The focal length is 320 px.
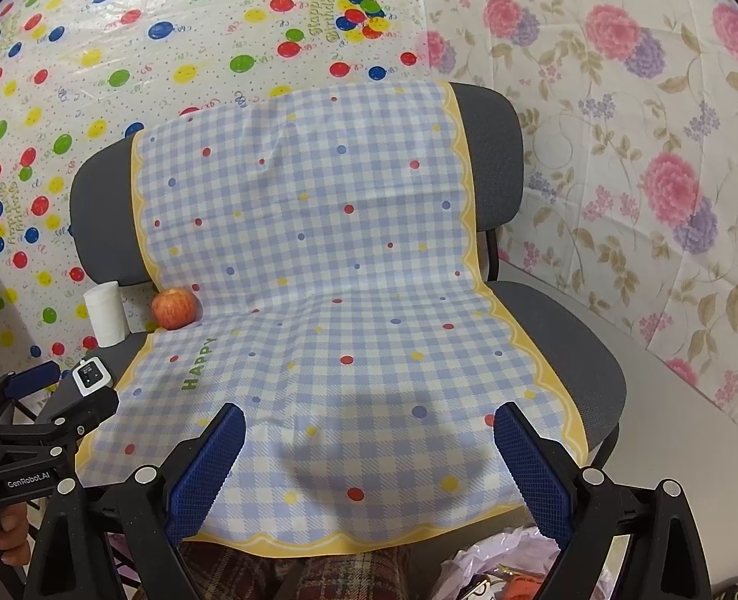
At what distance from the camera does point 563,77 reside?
15.82 inches

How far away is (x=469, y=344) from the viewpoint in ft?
1.295

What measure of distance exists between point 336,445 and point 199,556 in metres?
0.250

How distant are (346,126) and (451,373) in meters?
0.402

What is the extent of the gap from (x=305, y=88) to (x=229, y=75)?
175mm

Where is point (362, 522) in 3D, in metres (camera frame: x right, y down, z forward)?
(-0.005, 0.202, 0.245)

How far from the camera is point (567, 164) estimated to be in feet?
1.575

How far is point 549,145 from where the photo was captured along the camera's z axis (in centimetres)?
50.1

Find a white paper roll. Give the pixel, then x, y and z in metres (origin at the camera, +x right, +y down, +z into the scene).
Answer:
[106,314], at (-0.467, 0.018, 0.436)

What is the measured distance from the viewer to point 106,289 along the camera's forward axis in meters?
0.434

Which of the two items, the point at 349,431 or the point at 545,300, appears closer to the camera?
the point at 349,431

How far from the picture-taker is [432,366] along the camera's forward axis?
14.35 inches

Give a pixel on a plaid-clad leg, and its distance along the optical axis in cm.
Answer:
[344,591], 24.2 cm

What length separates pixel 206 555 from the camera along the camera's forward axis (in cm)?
26.6

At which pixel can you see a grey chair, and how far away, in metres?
[564,344], 0.362 metres

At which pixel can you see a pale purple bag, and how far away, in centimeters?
[490, 580], 34.8 centimeters

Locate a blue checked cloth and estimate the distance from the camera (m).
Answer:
[312, 287], 0.552 m

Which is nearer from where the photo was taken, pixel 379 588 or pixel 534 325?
pixel 379 588

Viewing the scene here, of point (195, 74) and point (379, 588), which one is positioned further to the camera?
point (195, 74)

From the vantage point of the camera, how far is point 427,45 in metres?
0.654

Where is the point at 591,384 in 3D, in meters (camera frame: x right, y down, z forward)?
(0.259, 0.094, 0.302)

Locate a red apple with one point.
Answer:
(173,309)

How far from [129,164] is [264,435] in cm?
51.9
